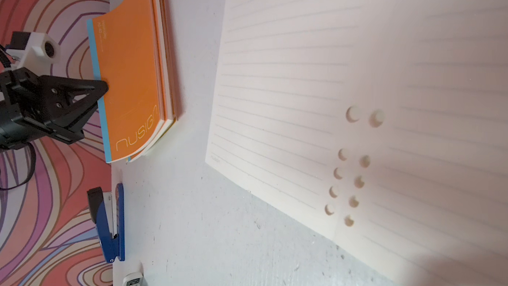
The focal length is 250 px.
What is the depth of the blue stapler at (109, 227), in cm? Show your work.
Physical size ≈ 13.2 cm
Opposite edges: (105, 192), (113, 260)
Size in the image = √((113 - 105)² + (260 - 192)²) = 68 px
Depth = focal length × physical size / size in the image = 250 × 13.2 / 68 = 48.5 cm
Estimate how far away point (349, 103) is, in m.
0.12
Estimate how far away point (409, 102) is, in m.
0.10
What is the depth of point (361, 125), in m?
0.12
